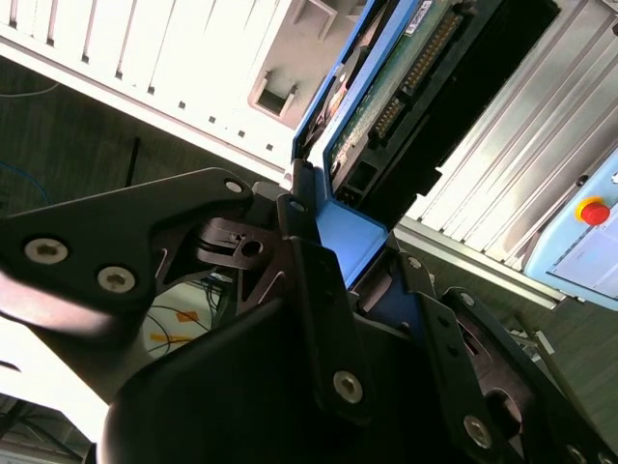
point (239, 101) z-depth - 47.3 centimeters.
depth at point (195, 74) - 45.7 centimeters.
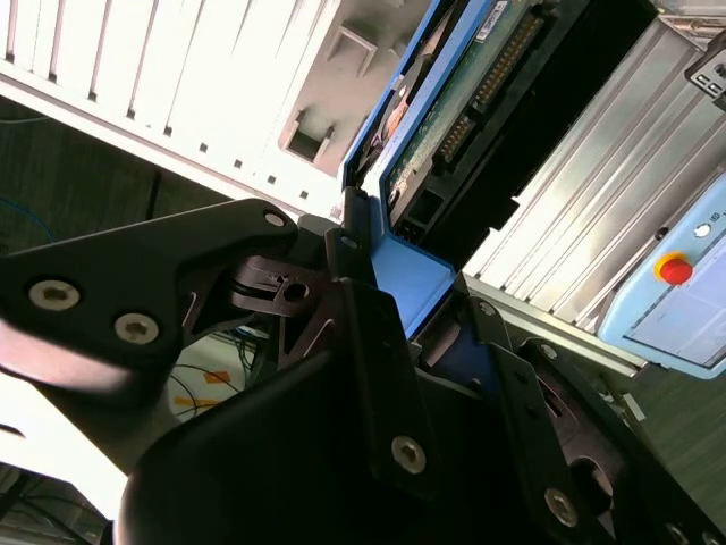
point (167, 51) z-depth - 44.0 centimeters.
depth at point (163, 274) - 8.0 centimeters.
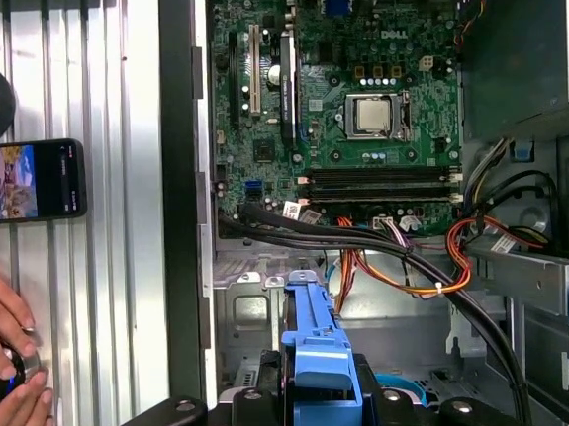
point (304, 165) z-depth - 38.7 centimeters.
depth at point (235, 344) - 39.9 centimeters.
